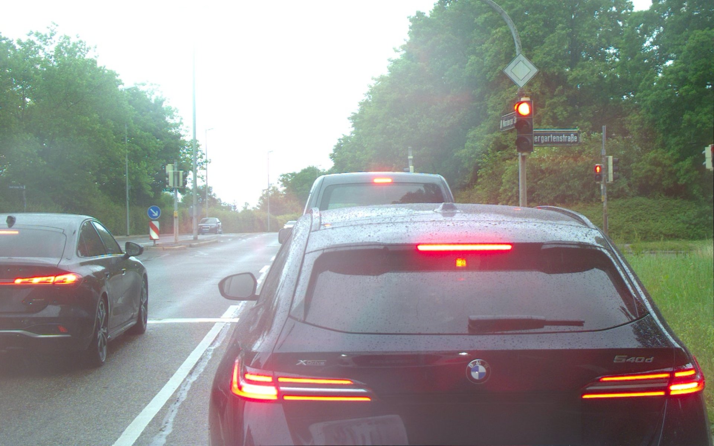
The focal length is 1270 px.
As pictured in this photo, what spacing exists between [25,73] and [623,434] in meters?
70.4

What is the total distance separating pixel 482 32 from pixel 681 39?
16.9m

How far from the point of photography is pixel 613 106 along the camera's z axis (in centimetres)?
5794

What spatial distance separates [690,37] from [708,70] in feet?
10.1

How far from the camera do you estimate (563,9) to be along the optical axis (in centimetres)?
5945

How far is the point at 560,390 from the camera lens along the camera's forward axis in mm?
4167

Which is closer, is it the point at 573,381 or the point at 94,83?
the point at 573,381

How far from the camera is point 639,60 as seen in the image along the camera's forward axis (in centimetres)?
5320

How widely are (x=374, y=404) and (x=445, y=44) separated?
63486 millimetres

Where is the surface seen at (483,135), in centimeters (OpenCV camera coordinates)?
(605, -389, 5972)

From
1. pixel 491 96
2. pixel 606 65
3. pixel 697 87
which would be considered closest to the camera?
pixel 697 87

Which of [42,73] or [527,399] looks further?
[42,73]

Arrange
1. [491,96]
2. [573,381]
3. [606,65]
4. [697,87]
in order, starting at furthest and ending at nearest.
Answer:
1. [491,96]
2. [606,65]
3. [697,87]
4. [573,381]

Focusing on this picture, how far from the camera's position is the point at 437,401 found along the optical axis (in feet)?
13.7

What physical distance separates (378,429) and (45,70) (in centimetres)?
7059

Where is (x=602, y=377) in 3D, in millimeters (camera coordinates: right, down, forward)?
(807, 513, 4147)

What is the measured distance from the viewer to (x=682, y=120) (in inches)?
1924

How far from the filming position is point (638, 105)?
187 ft

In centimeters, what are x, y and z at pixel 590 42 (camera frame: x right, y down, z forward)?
(1118, -830, 6042)

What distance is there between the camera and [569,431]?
4.10 m

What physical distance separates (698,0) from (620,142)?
6.79 m

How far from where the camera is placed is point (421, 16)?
73309 mm

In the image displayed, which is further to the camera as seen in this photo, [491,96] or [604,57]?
[491,96]
